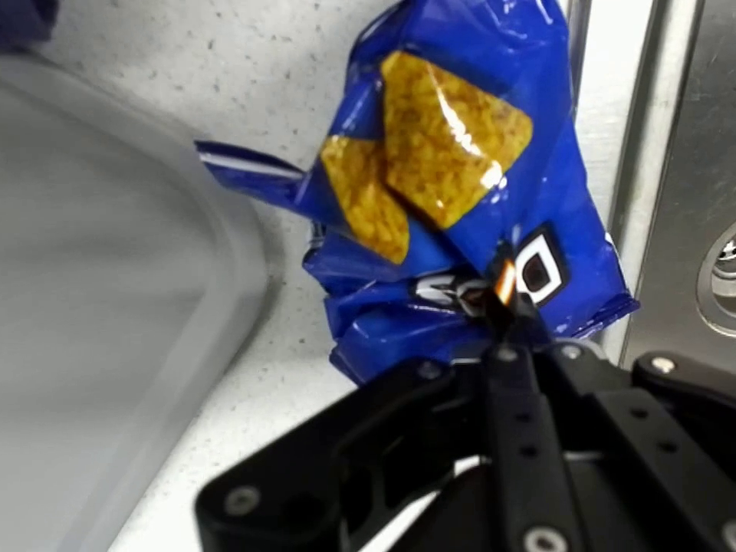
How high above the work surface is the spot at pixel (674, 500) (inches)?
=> 6.1 in
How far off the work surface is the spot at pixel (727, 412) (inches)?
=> 5.1 in
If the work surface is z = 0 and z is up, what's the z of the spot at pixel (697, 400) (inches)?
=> 5.0 in
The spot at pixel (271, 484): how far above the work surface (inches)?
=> 5.5 in
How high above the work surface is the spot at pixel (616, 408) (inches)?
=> 5.2 in
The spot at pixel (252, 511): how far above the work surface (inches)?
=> 5.8 in
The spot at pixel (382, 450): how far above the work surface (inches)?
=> 5.0 in
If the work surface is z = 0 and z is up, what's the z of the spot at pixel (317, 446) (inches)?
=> 5.2 in
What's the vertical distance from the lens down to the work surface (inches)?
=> 8.0 in
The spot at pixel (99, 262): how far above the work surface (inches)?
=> 0.0 in
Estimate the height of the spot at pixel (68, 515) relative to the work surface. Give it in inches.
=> 0.0 in
